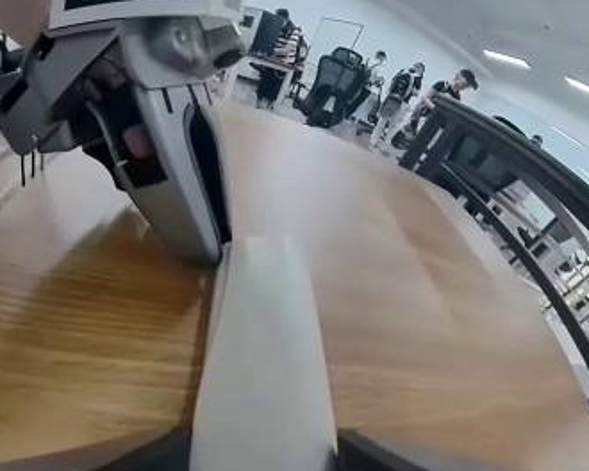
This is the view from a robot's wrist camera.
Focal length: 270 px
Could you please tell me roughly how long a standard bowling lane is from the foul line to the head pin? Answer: About 18.3 metres (60 feet)
How far is the spot at (257, 388) from where the picture was taken? Answer in inches. Reply in plain English. Answer: The depth is 3.9in.
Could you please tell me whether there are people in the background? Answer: Yes, several people are in the background.
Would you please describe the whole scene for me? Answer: A grey mechanical gripper reaches over a wood-grain surface, with a pale, smooth finger-like piece in the foreground. Behind it is a bright room with white walls, ceiling lights, desks and dark office chairs. Several people are standing or sitting in the background.
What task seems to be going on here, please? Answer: A gripper seems to be working at a wooden surface, perhaps about to handle something on it.
In terms of distance from the camera, does the surface at (240, 109) exceed the surface at (138, 123)? Answer: yep
Which is the more distant of the surface at (498, 391) and the surface at (466, 250)? Reply in plain English. Answer: My answer is the surface at (466, 250).
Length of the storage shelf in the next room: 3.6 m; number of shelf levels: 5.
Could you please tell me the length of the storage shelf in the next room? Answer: 3.6 m
